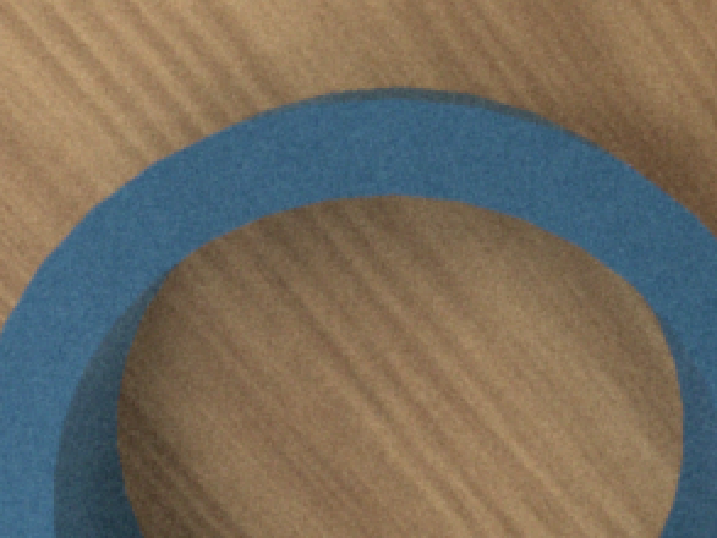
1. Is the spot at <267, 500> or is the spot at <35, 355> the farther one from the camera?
the spot at <267, 500>
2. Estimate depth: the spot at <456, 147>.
101 millimeters
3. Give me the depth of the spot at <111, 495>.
133 millimeters
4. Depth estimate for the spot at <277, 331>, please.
132 millimeters
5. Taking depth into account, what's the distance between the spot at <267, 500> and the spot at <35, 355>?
42 millimeters
